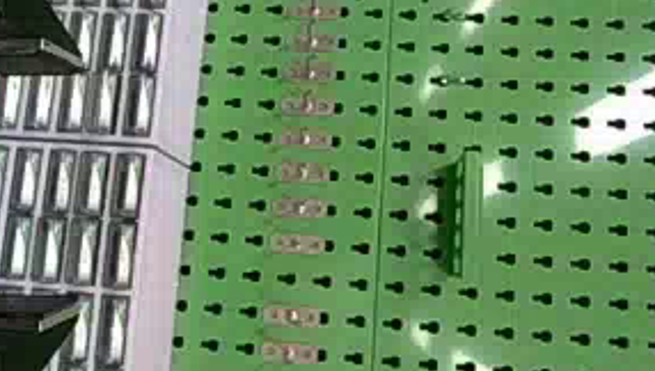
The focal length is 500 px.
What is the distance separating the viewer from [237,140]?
714 mm

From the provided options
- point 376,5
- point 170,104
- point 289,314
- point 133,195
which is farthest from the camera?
point 376,5

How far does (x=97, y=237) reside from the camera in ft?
1.744

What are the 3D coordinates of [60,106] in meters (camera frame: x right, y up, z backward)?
(-0.315, 0.093, -0.561)

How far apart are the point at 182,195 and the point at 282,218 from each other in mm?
144

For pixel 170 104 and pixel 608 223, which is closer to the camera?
pixel 170 104

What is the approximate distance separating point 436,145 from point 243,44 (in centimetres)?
32.8

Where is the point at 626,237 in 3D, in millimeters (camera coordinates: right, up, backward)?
(400, -69, -689)

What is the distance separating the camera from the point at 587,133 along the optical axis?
71.1cm

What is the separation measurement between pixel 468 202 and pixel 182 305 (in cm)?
41.9

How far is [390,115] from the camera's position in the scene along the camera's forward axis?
71.5cm

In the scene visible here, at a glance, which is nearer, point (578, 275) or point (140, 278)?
point (140, 278)

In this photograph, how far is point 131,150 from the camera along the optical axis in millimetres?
551

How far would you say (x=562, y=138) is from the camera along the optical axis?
710mm

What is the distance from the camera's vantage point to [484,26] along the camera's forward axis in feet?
2.404

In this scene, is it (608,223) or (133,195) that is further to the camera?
(608,223)

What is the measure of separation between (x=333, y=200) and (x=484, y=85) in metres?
0.271

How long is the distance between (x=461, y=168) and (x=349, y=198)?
0.155 m

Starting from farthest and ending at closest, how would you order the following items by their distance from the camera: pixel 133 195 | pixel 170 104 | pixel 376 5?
pixel 376 5, pixel 170 104, pixel 133 195

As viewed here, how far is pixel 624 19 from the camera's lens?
0.734 metres

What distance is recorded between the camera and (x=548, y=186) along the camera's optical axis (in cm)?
71.6

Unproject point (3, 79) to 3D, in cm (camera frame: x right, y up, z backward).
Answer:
(-39.1, 12.9, -56.6)

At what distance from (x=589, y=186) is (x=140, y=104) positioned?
0.598 meters
